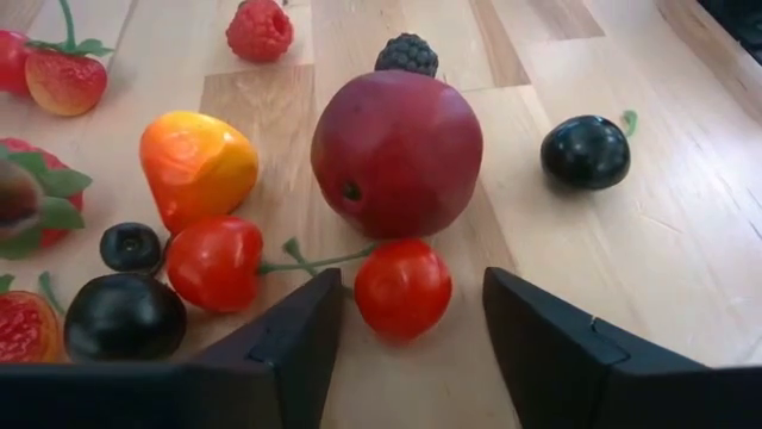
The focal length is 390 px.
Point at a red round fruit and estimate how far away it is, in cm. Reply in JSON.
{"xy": [403, 281], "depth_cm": 9.4}
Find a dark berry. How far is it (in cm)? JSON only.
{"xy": [408, 55], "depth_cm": 14.0}
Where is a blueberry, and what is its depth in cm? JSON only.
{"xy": [131, 246], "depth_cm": 11.3}
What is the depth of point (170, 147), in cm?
10.9
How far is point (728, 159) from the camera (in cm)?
13.5
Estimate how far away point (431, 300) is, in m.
0.095
